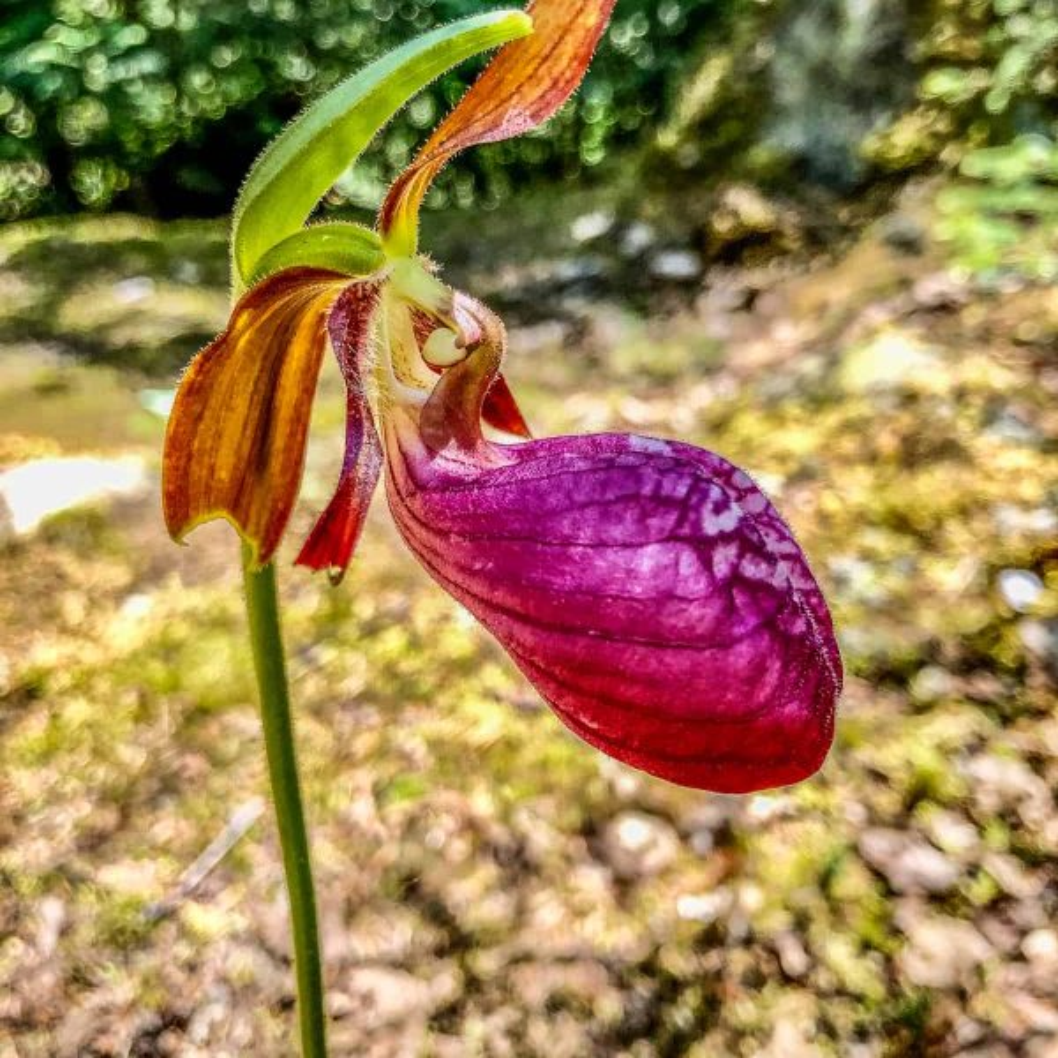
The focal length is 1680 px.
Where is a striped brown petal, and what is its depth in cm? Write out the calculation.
Location: (357, 436)
Opposite edges: (335, 581), (367, 281)
Size in pixels = √((367 - 335)² + (581 - 281)²) = 302 px
Physical size ≈ 3.3 cm
Distance from the camera = focal length × physical size / size in pixels = 1680 × 3.3 / 302 = 18.4 cm
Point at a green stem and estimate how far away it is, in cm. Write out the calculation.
Location: (286, 797)
Opposite edges: (244, 547), (321, 1055)
Size in pixels = √((321 - 244)² + (1055 - 547)²) = 514 px
Physical size ≈ 5.7 cm
Distance from the camera = focal length × physical size / size in pixels = 1680 × 5.7 / 514 = 18.6 cm
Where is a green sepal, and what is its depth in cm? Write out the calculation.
Location: (346, 131)
Opposite edges: (233, 233), (519, 11)
Size in pixels = √((519 - 233)² + (233 - 11)²) = 362 px
Physical size ≈ 3.5 cm
Distance from the camera = focal length × physical size / size in pixels = 1680 × 3.5 / 362 = 16.2 cm
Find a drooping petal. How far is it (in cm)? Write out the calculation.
Location: (626, 591)
Opposite edges: (394, 415), (831, 739)
Size in pixels = √((831 - 394)² + (739 - 415)²) = 544 px
Physical size ≈ 5.4 cm
Distance from the camera = focal length × physical size / size in pixels = 1680 × 5.4 / 544 = 16.7 cm
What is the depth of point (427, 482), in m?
0.183
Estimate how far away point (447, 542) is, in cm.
17.9
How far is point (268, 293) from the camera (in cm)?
16.9
